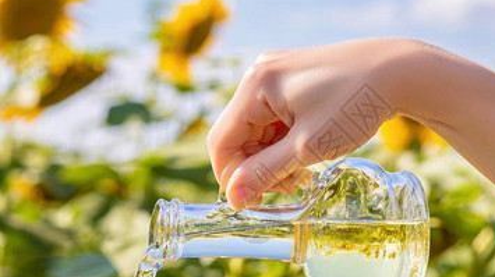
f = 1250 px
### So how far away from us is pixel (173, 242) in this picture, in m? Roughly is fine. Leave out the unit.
0.69

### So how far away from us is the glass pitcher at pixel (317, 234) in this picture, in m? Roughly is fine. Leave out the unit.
0.72

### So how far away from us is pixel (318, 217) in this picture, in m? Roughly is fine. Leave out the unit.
0.72

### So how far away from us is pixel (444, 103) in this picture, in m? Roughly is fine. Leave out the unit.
0.66

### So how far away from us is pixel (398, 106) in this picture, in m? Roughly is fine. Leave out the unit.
0.66

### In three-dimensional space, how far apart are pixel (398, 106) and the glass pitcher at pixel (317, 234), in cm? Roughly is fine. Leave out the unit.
10

